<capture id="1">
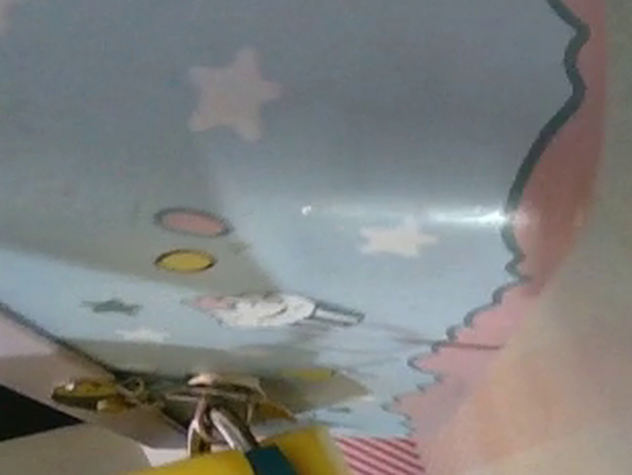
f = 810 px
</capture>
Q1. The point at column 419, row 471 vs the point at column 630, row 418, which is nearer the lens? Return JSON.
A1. {"answer": "point at column 630, row 418"}

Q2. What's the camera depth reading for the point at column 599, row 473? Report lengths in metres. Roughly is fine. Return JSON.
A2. {"answer_m": 0.22}

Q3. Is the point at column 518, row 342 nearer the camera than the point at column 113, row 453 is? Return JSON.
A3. {"answer": false}

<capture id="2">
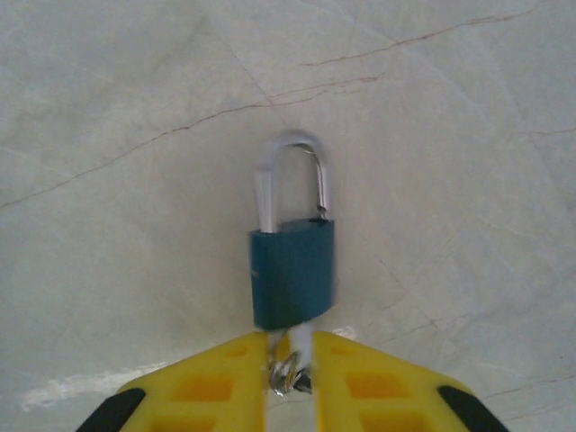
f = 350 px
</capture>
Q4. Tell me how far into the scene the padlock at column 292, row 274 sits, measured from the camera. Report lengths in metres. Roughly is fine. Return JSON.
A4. {"answer_m": 0.09}

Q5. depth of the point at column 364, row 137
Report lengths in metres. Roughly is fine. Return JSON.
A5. {"answer_m": 0.10}

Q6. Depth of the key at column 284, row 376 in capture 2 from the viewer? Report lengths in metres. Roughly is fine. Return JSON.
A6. {"answer_m": 0.10}

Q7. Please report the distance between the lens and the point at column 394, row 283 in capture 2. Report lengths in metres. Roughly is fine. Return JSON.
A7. {"answer_m": 0.11}

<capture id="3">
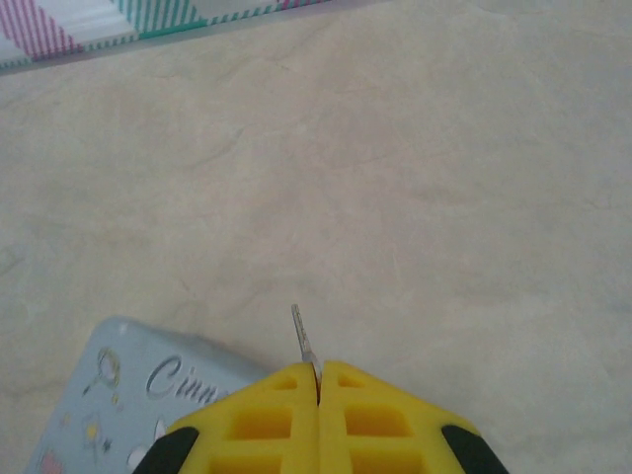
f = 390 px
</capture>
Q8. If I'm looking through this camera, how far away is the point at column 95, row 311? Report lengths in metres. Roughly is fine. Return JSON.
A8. {"answer_m": 0.31}

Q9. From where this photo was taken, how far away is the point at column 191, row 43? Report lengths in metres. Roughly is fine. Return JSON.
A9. {"answer_m": 0.39}

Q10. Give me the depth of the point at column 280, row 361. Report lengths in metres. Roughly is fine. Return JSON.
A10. {"answer_m": 0.25}

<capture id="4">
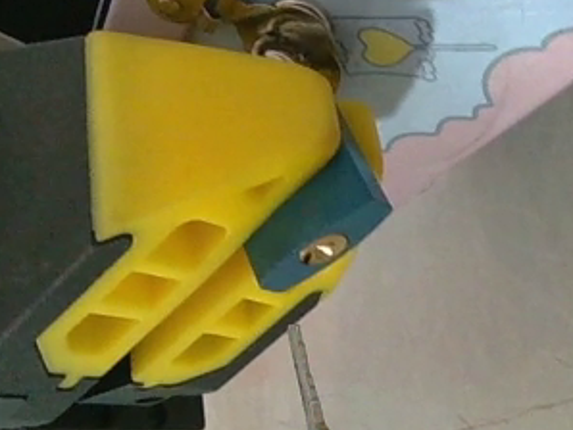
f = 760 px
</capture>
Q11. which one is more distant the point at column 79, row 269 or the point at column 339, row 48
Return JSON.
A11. {"answer": "point at column 339, row 48"}

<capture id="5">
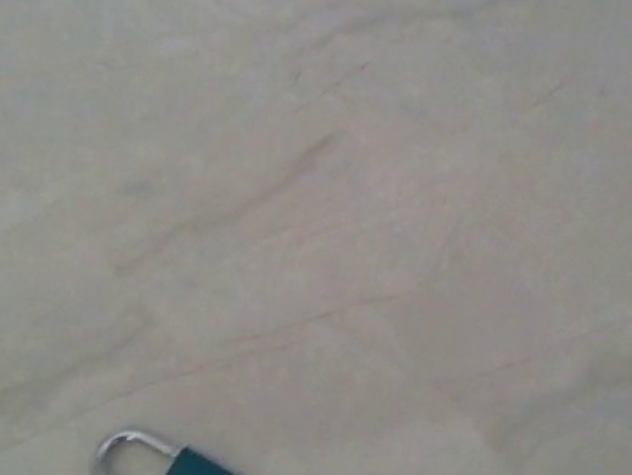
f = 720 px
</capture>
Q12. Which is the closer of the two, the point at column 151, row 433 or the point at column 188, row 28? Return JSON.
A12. {"answer": "point at column 151, row 433"}

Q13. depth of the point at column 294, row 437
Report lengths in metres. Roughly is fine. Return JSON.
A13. {"answer_m": 0.22}

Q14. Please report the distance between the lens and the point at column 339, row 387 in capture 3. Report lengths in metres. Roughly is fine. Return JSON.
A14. {"answer_m": 0.08}

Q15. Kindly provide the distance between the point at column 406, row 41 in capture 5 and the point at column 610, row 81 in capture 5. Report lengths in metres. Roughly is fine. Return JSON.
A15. {"answer_m": 0.08}

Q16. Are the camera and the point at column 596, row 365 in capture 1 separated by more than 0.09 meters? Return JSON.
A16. {"answer": true}

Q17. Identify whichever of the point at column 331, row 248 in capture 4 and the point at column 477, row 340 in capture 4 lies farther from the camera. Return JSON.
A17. {"answer": "point at column 477, row 340 in capture 4"}

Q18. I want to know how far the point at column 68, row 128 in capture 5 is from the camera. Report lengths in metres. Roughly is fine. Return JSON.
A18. {"answer_m": 0.28}

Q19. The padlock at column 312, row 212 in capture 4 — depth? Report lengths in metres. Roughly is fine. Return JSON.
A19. {"answer_m": 0.12}

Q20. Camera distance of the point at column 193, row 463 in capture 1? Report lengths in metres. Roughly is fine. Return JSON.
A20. {"answer_m": 0.12}

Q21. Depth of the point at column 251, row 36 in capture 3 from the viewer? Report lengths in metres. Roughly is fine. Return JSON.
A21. {"answer_m": 0.37}

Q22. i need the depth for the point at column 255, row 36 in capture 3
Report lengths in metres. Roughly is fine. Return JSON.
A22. {"answer_m": 0.37}

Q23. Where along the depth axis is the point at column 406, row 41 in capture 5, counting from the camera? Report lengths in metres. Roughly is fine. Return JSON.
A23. {"answer_m": 0.30}

